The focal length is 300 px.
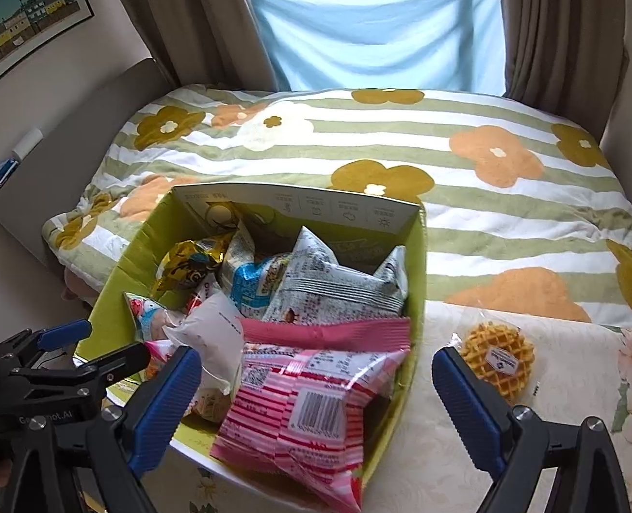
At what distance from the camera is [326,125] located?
92.4 centimetres

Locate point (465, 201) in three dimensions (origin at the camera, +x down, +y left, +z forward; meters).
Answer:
(-0.136, -0.362, 0.650)

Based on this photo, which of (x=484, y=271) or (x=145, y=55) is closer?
(x=484, y=271)

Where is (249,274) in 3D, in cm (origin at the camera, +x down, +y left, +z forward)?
(1.9, 6.9, 30.4)

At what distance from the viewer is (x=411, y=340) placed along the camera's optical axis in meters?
0.191

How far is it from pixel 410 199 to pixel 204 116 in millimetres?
920

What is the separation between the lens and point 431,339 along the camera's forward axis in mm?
303

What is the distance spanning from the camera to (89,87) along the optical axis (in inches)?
34.66

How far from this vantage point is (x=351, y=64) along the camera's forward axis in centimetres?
119.9

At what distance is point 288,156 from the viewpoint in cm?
87.0

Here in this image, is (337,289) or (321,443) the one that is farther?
(337,289)

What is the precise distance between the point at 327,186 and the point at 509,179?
496mm

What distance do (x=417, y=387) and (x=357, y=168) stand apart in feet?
2.030

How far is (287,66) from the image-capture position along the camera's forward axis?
1.293 metres

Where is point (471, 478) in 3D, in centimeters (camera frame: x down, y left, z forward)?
(21.9, -15.7, 20.4)

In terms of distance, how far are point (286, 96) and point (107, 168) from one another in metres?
0.803

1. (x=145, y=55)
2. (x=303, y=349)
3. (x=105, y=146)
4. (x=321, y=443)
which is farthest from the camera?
(x=145, y=55)

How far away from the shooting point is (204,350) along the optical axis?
0.783 ft

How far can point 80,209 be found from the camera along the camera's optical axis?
867 mm

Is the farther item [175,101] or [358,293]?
[175,101]

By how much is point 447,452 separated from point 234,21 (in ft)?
5.095

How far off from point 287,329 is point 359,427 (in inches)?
3.14

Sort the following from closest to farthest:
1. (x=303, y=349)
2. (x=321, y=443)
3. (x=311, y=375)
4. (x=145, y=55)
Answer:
(x=321, y=443), (x=311, y=375), (x=303, y=349), (x=145, y=55)
